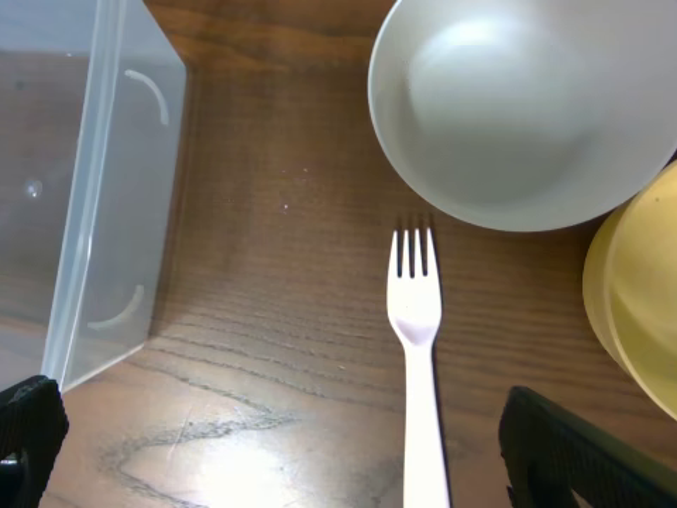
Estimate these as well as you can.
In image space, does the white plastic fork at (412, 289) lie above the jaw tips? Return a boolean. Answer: true
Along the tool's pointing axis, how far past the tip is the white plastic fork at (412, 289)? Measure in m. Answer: 0.126 meters
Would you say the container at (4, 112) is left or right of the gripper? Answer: left
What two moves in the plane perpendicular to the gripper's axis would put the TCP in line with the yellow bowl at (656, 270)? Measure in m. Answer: right: 0.174 meters, down: 0.022 meters
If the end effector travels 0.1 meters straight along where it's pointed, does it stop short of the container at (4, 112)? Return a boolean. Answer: true
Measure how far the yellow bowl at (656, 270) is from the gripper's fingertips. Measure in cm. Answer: 20.9 centimeters
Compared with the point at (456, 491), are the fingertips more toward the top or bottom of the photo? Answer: top
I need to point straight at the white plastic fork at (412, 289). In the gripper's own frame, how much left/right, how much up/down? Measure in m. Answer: right: 0.067 meters, down: 0.039 meters
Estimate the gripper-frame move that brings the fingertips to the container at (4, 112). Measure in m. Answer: left: 0.161 meters, up: 0.035 meters, forward: 0.205 meters
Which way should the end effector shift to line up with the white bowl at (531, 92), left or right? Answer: right
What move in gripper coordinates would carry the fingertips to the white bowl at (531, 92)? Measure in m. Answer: right: 0.122 meters, up: 0.050 meters, forward: 0.160 meters
